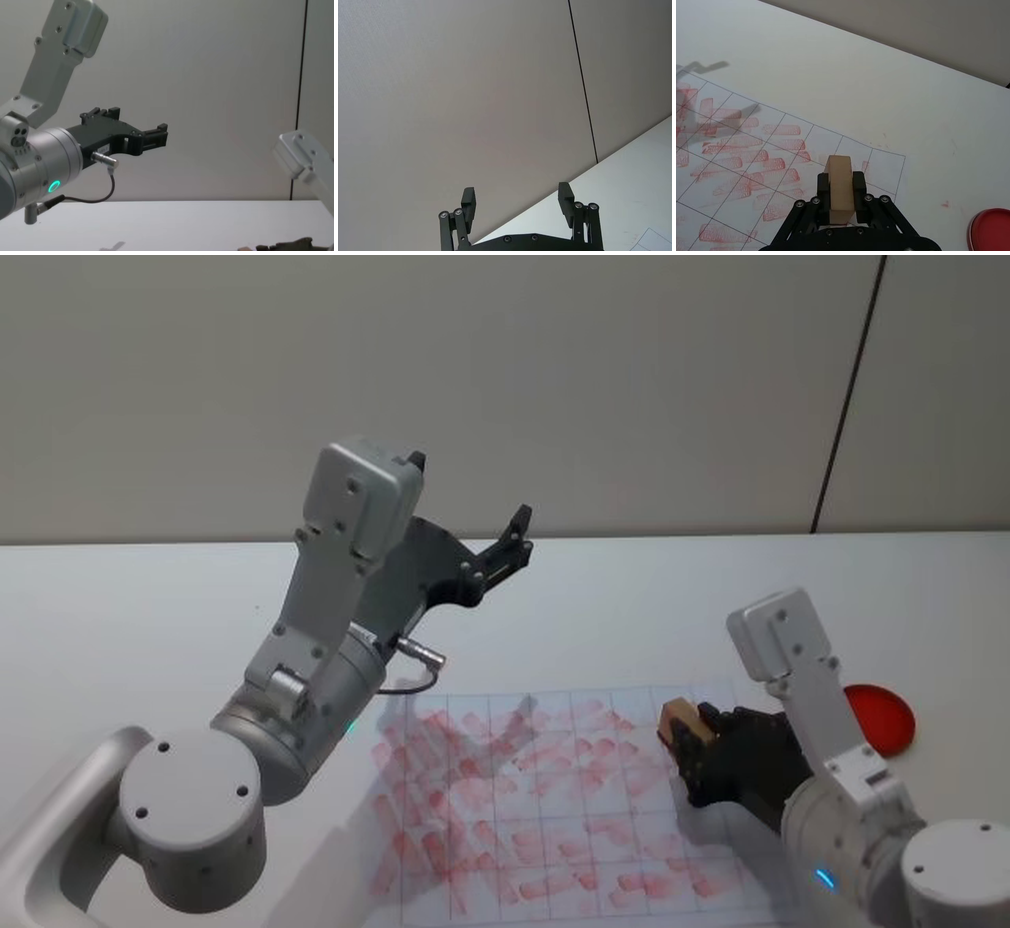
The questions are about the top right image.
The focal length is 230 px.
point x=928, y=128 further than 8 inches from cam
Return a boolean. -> true
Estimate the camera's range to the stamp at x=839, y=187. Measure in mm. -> 161
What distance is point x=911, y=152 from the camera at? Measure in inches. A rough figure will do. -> 10
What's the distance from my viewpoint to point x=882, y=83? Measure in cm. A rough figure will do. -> 30
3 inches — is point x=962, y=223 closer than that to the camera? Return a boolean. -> false
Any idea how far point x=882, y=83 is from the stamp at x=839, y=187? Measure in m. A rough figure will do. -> 0.18
